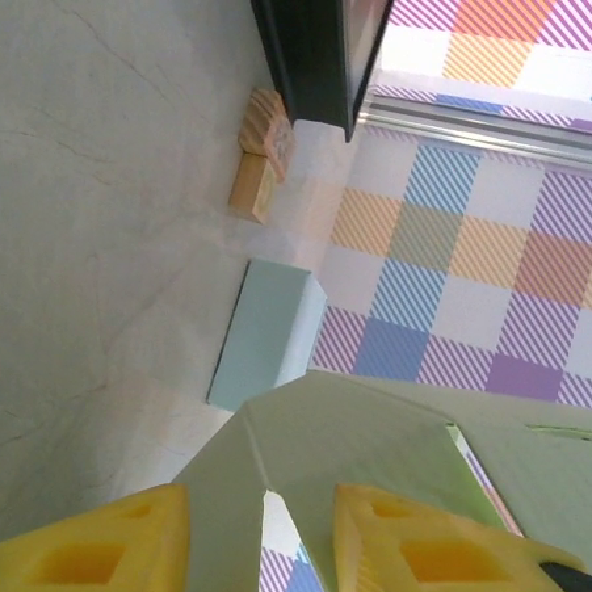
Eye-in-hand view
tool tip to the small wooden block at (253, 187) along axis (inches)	8.3
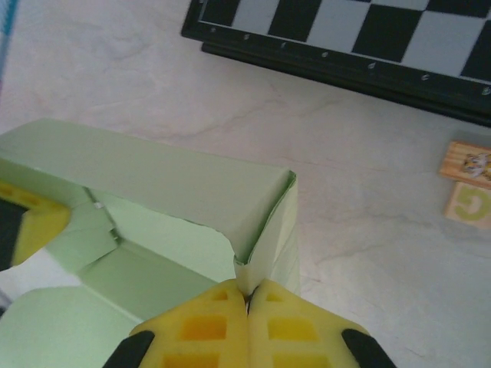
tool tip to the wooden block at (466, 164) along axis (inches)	5.8
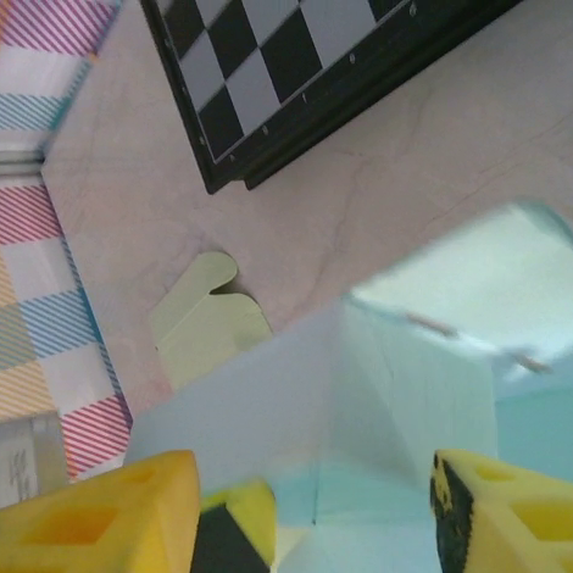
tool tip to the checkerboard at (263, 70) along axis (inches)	10.4
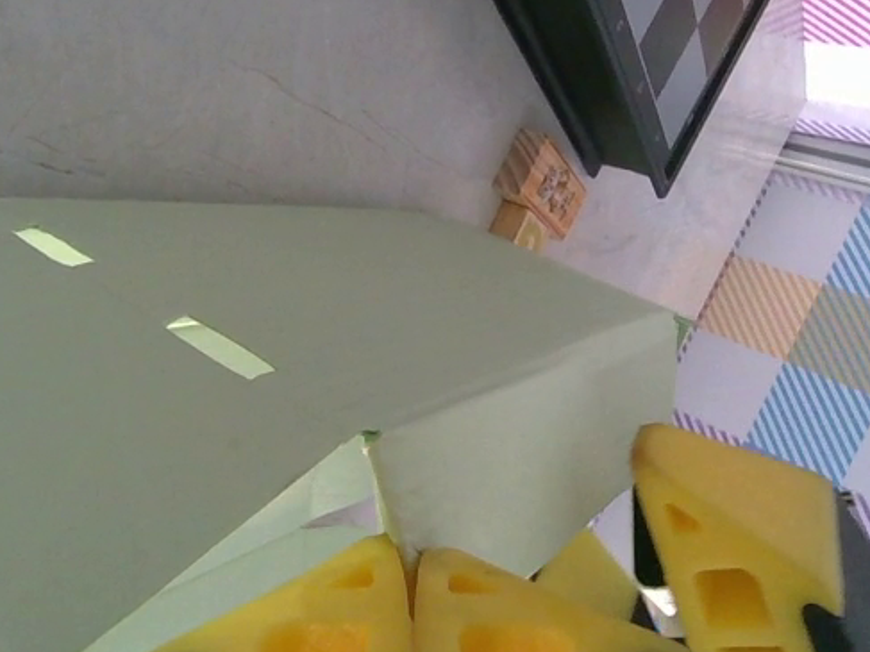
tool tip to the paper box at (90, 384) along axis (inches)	0.8
